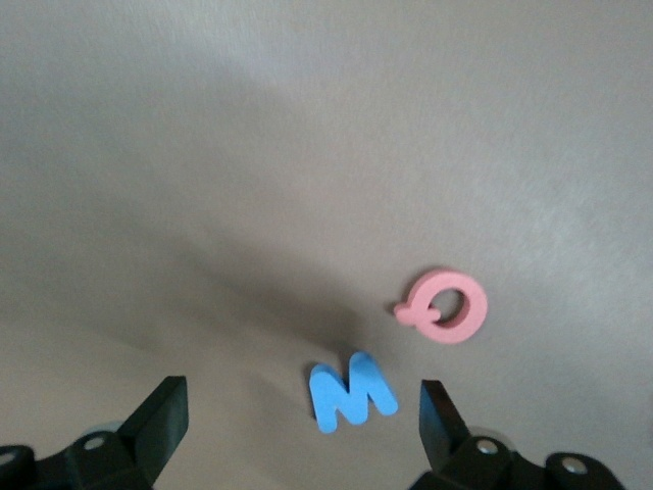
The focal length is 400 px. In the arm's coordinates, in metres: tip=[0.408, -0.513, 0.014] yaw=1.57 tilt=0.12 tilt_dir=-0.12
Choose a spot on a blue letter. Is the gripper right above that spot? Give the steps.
Blue letter: pixel (330, 393)
Where the gripper would land: (307, 375)
Error right in the picture ~ 0.010 m
Error up in the picture ~ -0.008 m
Picture right, in the arm's axes = (cos(yaw), sin(yaw)) = (cos(1.57), sin(1.57)) = (0.001, 1.000)
Picture up, in the arm's axes = (-sin(yaw), cos(yaw)) = (-1.000, 0.001)
Move = error right * picture right + error up * picture up = 0.010 * (0.001, 1.000) + (-0.008) * (-1.000, 0.001) = (0.008, 0.010) m
Target = tip + move = (0.408, -0.513) + (0.008, 0.010) = (0.416, -0.503) m
Distance to move = sqrt(0.008**2 + 0.010**2) = 0.013 m
Lined up (within 0.02 m)? 0.013 < 0.02, so yes
